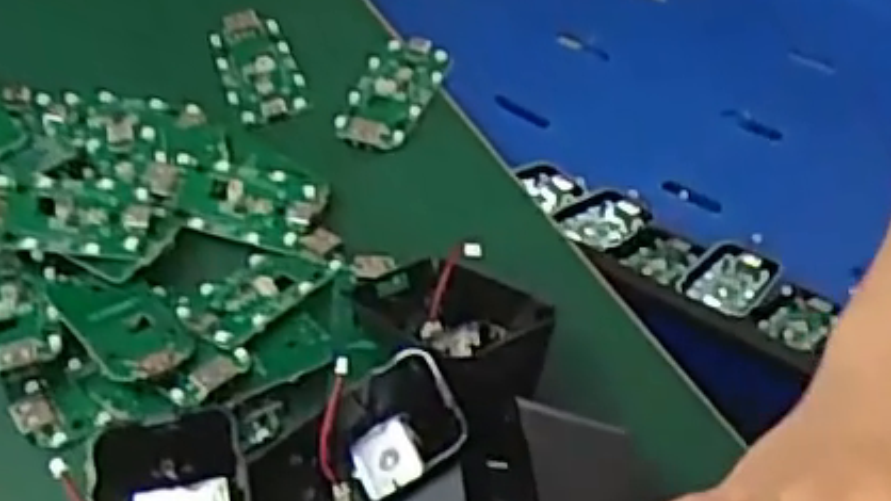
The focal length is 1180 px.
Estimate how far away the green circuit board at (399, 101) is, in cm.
48.4
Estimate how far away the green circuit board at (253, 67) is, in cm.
49.5
